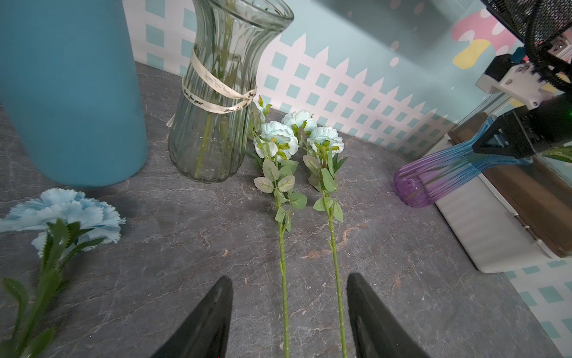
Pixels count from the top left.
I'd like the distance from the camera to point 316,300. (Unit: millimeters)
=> 260 mm
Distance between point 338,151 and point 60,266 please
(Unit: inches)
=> 15.6 in
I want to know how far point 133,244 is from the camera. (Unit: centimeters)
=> 20.9 cm
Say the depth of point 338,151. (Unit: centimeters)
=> 41.0 cm
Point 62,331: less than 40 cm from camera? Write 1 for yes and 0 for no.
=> 1
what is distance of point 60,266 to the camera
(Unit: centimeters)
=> 16.4 cm
